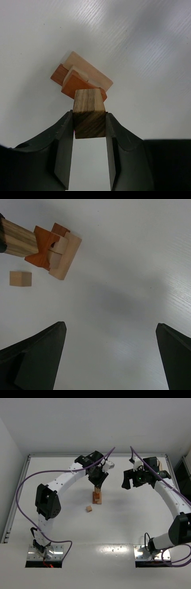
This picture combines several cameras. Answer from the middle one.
How deep is the loose tan cube seen at <20, 278> relative to the fingertips, in the gripper's pointing direction?
A) 37.2 centimeters
B) 18.0 centimeters
Answer: B
which way to nudge the arm for the loose tan cube seen at <20, 278>, left or right
A) right
B) left
Answer: B
how far till the fingertips are even with the tan wooden bar seen at <16, 238>
A) 35.9 centimeters
B) 20.6 centimeters
C) 11.8 centimeters
D) 62.6 centimeters
Answer: C
